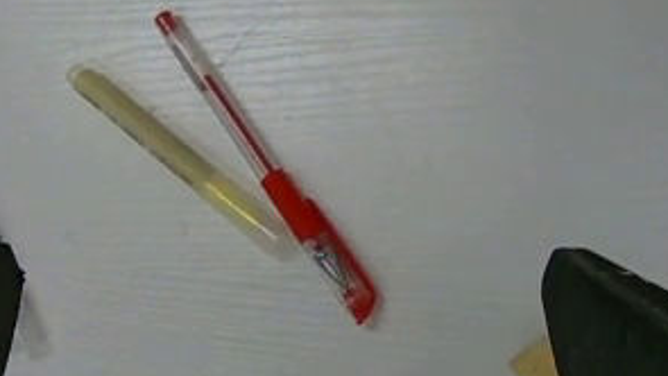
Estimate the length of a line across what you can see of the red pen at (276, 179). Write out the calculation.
True size: about 14.6 cm
Edge pixels: (158, 14), (372, 312)
Size in the image = sqrt((372 - 158)^2 + (312 - 14)^2) = 367 px
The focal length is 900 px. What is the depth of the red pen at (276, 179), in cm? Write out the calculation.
Depth = focal length * true size / size in the image = 900 * 14.6 / 367 = 35.8 cm
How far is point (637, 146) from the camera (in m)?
0.302
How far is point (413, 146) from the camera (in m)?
0.328
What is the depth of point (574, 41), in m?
0.314
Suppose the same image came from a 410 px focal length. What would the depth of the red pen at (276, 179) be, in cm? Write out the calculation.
Depth = focal length * true size / size in the image = 410 * 14.6 / 367 = 16.3 cm
